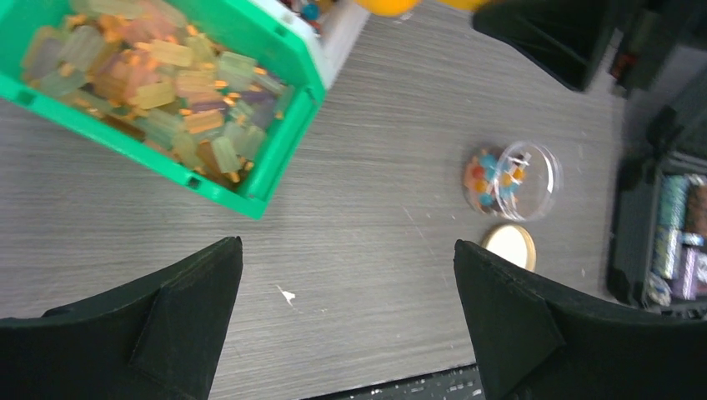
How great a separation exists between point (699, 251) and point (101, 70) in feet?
2.409

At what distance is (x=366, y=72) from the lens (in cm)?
34.6

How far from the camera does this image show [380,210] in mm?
361

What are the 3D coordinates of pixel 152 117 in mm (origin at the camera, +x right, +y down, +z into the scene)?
(-143, -60, 256)

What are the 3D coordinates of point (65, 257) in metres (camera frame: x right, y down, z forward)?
(-0.205, 0.039, 0.253)

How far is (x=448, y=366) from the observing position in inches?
16.16

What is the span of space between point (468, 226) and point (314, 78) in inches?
9.61

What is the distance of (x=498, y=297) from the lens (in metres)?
0.105

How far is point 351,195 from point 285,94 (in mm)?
112

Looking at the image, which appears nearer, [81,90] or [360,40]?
[81,90]

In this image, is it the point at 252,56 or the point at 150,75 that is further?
the point at 252,56

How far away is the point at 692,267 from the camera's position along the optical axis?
508mm

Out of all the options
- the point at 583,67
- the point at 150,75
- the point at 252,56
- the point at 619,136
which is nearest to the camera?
the point at 583,67

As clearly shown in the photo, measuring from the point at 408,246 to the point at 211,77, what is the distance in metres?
0.242

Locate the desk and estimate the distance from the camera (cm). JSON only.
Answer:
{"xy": [375, 208], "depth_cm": 35.8}

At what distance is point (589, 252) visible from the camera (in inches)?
20.05

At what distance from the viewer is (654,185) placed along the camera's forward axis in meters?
0.481

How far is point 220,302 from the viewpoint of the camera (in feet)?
0.409
